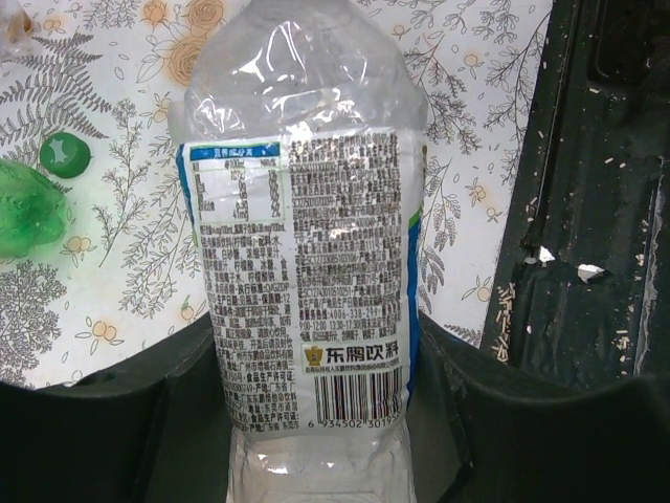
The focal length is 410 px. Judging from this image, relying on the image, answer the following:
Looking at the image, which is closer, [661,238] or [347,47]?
[347,47]

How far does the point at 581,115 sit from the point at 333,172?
260 mm

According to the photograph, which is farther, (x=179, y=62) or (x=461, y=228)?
(x=179, y=62)

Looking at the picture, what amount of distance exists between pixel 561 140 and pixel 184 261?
0.850ft

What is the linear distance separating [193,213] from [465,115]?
0.23 m

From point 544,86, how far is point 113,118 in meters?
0.30

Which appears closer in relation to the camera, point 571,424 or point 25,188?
point 571,424

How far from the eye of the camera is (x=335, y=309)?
91mm

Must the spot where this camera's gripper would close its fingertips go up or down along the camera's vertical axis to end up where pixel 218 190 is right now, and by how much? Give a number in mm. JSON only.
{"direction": "up", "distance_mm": 32}

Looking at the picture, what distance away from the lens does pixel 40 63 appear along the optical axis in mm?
304

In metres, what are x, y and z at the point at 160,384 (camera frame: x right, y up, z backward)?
(-0.029, -0.023, -0.072)

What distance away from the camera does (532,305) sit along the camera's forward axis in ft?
0.82

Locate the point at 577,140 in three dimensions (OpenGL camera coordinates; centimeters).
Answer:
(16.5, 7.5, -26.7)

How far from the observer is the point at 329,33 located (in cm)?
9.5

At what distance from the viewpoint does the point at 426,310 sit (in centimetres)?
24.9

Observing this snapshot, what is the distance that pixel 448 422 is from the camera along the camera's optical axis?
0.264 ft

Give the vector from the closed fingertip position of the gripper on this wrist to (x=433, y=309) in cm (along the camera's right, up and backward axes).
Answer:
(6.6, -1.5, -9.9)

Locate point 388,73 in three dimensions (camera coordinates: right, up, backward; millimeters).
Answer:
(14, 41, -93)

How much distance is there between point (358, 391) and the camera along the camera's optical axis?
9.3 centimetres

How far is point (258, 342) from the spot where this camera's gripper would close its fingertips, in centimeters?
5.9

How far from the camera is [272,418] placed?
9.5cm

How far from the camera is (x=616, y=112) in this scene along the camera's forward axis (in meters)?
0.27

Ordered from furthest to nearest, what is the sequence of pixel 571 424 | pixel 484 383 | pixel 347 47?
pixel 347 47 → pixel 484 383 → pixel 571 424

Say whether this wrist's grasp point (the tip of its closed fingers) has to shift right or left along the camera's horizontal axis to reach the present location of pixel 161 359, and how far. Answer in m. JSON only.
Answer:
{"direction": "left", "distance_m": 0.034}

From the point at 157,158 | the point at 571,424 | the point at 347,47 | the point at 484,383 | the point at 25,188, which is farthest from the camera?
the point at 157,158

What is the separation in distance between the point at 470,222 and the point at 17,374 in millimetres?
304

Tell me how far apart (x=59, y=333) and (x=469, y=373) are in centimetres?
27.3
